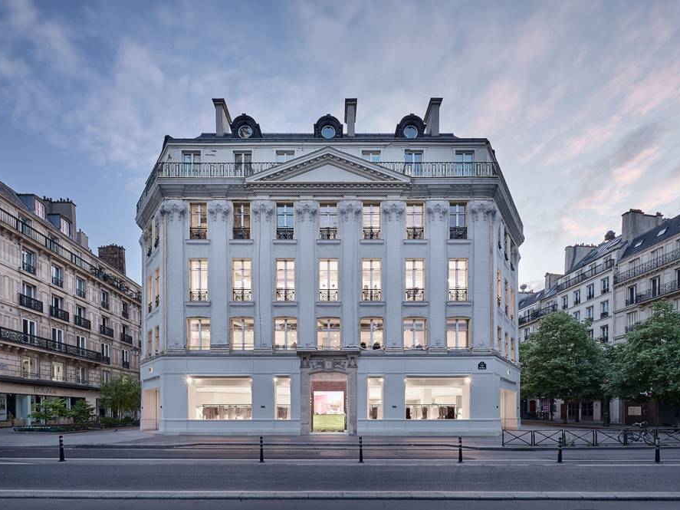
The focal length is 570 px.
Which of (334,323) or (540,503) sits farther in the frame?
(334,323)

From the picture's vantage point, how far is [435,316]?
3393cm

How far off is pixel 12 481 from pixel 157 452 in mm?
9022

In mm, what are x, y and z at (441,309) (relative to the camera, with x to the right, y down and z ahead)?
(6106, 3255, 33990)

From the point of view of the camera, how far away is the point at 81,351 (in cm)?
5720

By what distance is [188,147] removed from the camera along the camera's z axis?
3590 centimetres

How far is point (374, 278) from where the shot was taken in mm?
34351

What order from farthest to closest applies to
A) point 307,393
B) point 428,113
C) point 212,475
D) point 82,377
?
point 82,377 → point 428,113 → point 307,393 → point 212,475

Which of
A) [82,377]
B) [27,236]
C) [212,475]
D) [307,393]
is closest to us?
[212,475]

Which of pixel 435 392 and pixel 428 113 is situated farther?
pixel 428 113

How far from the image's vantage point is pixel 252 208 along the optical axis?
34.5 meters

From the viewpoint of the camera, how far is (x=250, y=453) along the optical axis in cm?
2316

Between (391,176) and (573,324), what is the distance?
2603cm

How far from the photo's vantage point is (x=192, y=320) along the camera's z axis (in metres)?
34.2

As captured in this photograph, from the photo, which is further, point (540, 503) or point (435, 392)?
point (435, 392)

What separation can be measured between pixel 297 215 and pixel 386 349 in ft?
31.8

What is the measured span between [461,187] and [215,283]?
1600 cm

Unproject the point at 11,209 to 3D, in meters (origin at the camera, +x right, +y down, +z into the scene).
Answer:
(-27.41, -3.78, 47.31)

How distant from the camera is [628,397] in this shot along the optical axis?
136 ft

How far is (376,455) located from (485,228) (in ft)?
56.0

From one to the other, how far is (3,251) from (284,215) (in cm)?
2552

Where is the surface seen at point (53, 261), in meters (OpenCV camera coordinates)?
(-27.13, 0.65, 53.60)

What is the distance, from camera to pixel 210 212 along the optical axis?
34.5 m
